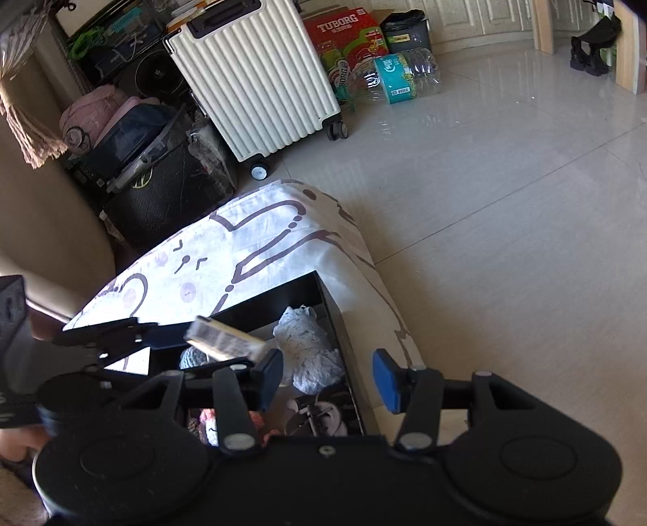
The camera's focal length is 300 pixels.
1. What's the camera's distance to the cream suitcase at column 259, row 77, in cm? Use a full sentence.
The cream suitcase at column 259, row 77 lies at roughly 65.3 centimeters from the camera.
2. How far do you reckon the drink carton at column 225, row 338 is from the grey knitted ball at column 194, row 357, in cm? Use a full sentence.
The distance separating the drink carton at column 225, row 338 and the grey knitted ball at column 194, row 357 is roughly 8.4 centimeters.
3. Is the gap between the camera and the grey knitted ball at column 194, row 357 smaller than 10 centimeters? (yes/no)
no
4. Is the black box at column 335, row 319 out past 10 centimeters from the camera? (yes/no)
yes
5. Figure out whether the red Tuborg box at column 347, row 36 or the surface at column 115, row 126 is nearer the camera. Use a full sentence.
Weighing the surface at column 115, row 126 against the red Tuborg box at column 347, row 36 for camera distance, the nearer is the surface at column 115, row 126.
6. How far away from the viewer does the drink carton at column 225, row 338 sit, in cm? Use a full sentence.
In this image, the depth of the drink carton at column 225, row 338 is roughly 20.5 centimeters.
